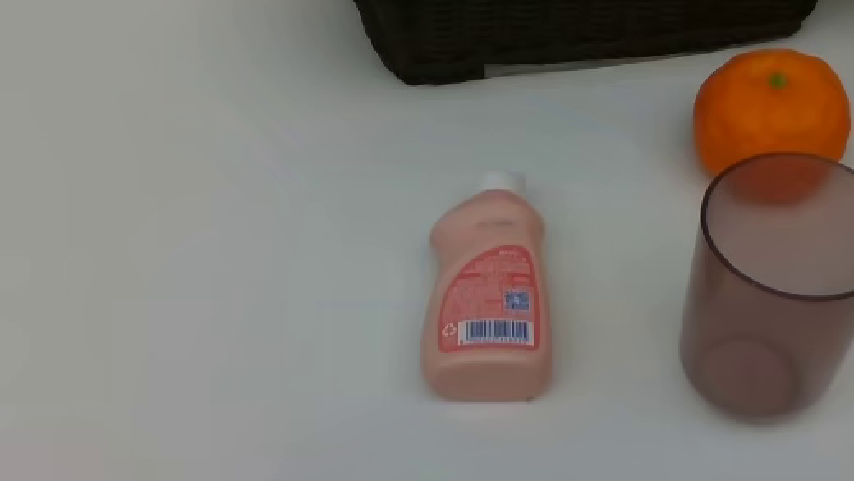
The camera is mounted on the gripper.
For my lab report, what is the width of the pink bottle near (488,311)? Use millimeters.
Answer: approx. 48 millimeters
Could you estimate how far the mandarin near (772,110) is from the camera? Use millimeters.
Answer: approx. 458 millimeters
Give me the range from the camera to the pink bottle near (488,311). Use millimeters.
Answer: approx. 410 millimeters
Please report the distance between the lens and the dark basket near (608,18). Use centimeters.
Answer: approx. 51.4 centimeters
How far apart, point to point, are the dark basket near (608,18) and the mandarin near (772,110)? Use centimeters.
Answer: approx. 10.7 centimeters
